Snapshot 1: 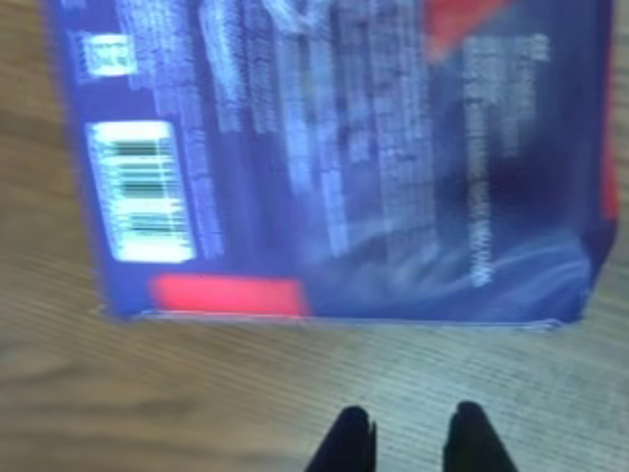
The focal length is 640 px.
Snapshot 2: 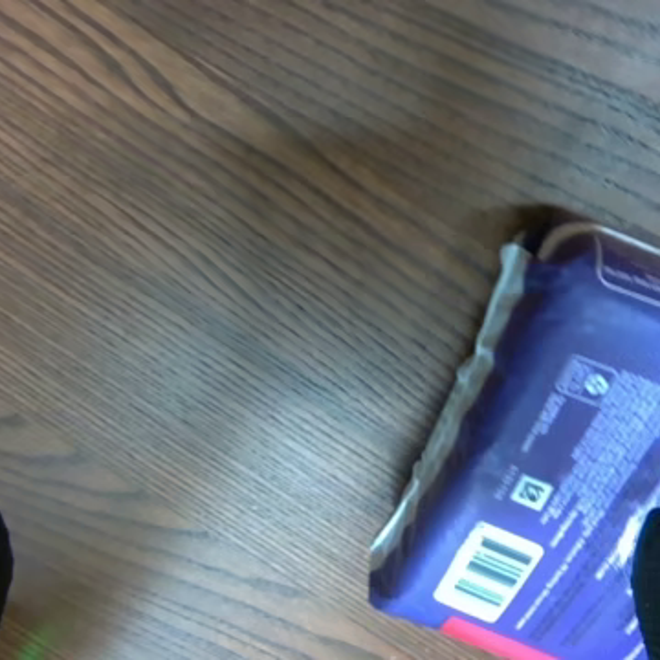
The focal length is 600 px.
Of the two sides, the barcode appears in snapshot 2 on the right.
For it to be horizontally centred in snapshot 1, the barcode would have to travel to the right.
